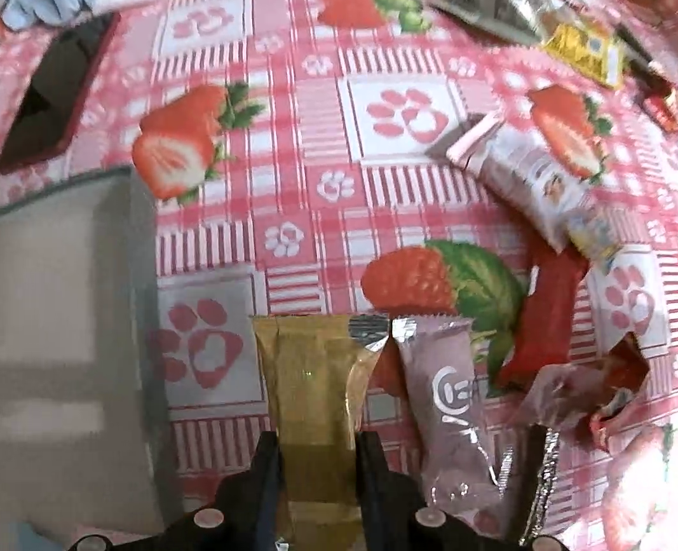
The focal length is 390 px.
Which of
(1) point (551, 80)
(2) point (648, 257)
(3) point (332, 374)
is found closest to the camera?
(3) point (332, 374)

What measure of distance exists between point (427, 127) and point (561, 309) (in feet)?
0.47

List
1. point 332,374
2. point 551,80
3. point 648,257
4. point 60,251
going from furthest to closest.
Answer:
point 551,80, point 648,257, point 60,251, point 332,374

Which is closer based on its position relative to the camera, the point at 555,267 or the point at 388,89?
the point at 555,267

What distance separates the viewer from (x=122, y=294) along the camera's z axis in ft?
0.67

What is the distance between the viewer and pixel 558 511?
0.18m

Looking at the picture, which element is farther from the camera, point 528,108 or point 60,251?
point 528,108

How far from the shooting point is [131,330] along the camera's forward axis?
0.20 meters

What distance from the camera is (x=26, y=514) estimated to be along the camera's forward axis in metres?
0.16

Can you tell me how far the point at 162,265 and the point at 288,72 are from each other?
0.16 metres

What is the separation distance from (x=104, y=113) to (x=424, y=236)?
0.829 ft

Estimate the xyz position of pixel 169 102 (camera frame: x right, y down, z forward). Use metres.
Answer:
(-0.119, -0.132, 0.248)

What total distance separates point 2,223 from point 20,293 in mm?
51

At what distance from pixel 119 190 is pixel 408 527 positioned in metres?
0.23

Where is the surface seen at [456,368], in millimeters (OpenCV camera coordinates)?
(61, 46, 190)

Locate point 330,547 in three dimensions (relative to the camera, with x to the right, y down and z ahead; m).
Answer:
(-0.002, 0.079, 0.094)

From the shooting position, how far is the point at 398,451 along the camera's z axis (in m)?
0.19

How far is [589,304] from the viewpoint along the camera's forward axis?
21.9 cm

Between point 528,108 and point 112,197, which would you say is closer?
point 112,197

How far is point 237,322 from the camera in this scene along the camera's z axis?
8.16 inches

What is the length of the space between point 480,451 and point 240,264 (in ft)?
0.55

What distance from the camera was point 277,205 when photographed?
0.23 meters

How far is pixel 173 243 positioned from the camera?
0.22m
